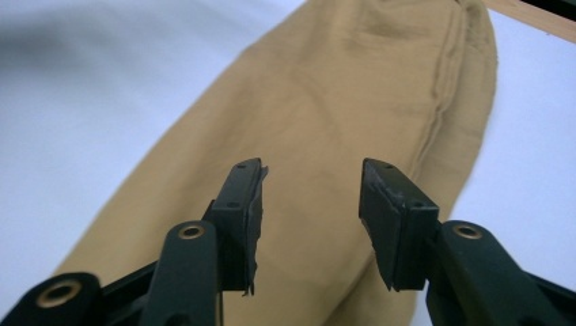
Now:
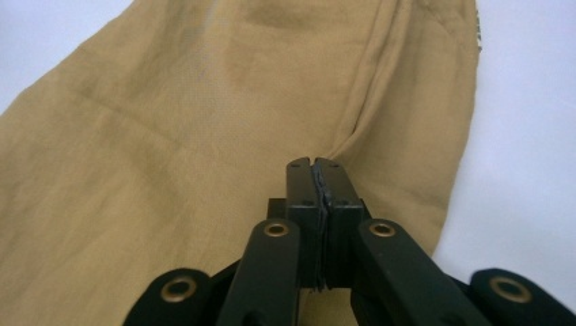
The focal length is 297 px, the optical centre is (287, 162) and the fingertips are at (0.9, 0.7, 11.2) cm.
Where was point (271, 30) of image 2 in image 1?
[380, 38]
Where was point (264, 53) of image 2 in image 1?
[374, 50]
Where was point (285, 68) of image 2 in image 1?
[389, 57]
